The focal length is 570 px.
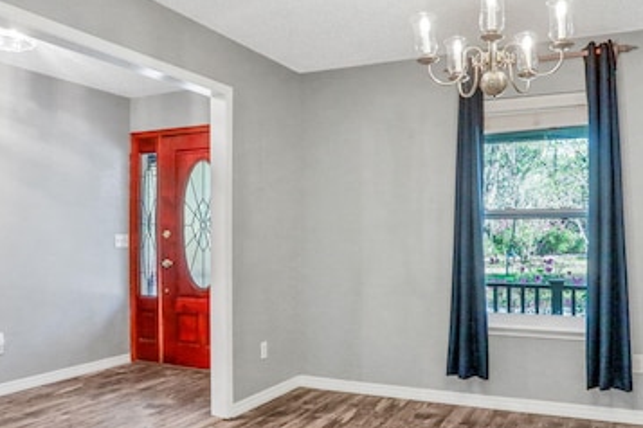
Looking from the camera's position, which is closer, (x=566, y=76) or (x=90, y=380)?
(x=566, y=76)

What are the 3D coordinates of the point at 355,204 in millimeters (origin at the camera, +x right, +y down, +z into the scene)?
(288, -77, 4674)

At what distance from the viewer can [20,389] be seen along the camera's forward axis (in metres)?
4.66

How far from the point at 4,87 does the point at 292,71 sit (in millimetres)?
2322

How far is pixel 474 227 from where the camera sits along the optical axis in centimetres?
408

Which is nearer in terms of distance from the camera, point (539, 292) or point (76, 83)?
point (539, 292)

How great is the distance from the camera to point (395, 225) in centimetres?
451

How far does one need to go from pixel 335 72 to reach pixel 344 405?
2685 millimetres

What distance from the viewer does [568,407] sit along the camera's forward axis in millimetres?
3863

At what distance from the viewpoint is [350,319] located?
4648 mm

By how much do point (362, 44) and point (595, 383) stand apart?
9.29 feet

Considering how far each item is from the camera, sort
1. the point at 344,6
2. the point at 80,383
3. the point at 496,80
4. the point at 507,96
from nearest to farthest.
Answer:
the point at 496,80, the point at 344,6, the point at 507,96, the point at 80,383

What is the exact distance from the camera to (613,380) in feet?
11.9

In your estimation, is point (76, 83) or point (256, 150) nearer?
point (256, 150)

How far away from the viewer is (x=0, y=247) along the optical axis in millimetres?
4684

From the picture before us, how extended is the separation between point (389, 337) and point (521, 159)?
5.61 feet

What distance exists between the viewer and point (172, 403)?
427 centimetres

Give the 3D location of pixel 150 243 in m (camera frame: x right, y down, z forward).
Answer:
(-1.70, 0.30, 5.75)

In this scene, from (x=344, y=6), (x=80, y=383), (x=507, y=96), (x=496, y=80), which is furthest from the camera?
(x=80, y=383)

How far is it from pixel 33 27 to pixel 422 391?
347 cm

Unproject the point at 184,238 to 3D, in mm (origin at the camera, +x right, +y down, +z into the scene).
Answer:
(-1303, 240, 5518)

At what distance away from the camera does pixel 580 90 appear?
3923 mm

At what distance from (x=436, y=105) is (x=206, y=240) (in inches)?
96.8
